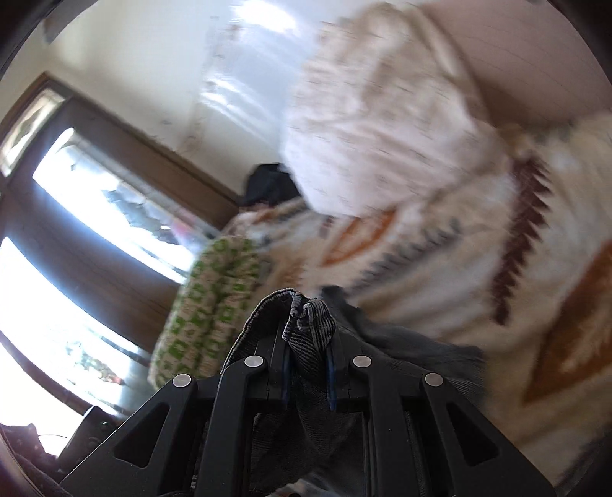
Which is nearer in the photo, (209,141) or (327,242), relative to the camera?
(327,242)

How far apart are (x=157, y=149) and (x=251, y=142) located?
0.59m

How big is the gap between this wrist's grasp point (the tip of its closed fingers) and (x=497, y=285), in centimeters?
18.1

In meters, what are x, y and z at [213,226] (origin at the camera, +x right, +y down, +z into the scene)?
(-0.498, -0.152, 1.215)

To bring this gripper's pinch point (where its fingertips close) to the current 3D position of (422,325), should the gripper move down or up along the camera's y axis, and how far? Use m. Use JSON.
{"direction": "down", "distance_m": 0.037}

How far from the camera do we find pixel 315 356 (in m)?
0.09

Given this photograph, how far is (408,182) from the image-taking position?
0.29 m

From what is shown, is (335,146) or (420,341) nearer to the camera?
(420,341)

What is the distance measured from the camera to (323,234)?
19.22 inches

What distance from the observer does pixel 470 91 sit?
0.19 metres

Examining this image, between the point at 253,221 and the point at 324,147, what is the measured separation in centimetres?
42.3

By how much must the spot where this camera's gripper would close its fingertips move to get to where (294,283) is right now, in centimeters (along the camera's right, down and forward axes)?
(-2.1, 2.2, 34.2)

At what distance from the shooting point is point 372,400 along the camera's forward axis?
0.183 ft

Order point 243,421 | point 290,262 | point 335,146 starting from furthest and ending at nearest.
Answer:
point 290,262 > point 335,146 > point 243,421

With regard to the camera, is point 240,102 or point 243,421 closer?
point 243,421

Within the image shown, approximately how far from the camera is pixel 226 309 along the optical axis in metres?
0.55

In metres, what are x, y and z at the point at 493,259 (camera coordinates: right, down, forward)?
(0.187, 0.005, 0.175)

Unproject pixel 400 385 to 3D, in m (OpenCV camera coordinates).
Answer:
(0.032, 0.044, 0.065)

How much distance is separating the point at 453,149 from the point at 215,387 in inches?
11.64

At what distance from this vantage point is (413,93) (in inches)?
8.40

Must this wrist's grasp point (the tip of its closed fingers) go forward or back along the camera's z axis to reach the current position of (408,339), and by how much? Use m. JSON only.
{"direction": "forward", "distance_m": 0.066}

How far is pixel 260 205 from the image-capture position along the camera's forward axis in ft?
2.39

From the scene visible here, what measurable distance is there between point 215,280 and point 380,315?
0.42 metres

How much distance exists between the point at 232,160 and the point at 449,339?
1255 millimetres

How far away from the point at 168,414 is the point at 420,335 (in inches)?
8.20

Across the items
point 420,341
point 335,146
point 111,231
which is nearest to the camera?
point 420,341

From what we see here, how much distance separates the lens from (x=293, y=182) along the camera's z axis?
0.58 meters
